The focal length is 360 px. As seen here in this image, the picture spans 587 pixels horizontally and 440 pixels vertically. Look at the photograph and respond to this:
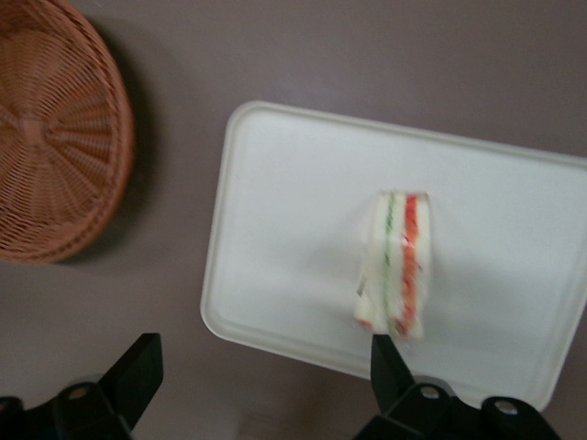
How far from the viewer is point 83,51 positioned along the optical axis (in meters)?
0.380

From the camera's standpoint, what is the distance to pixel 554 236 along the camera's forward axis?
1.111ft

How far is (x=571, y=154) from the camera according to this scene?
1.069 ft

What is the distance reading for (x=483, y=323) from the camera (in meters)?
0.364

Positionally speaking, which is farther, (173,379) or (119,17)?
(173,379)

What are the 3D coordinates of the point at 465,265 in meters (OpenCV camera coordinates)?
(0.171, 0.041, 0.358)

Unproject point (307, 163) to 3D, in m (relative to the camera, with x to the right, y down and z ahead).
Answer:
(0.012, -0.064, 0.371)

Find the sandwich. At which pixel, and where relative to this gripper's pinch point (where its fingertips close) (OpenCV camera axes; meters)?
[395, 266], offset (0.114, -0.010, 0.201)

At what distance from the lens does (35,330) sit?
0.474m

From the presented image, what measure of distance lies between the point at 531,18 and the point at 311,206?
0.857ft

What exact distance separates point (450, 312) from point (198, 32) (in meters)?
0.394

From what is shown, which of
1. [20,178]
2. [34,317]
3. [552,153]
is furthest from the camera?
[34,317]

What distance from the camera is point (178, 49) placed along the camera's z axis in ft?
1.239

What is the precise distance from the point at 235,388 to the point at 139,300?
15.9 cm

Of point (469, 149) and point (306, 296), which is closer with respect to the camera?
point (469, 149)

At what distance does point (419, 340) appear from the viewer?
378mm

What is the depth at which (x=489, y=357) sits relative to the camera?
36.8 centimetres

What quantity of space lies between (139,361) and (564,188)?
14.88 inches

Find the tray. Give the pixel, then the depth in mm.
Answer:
[293, 183], 377 mm
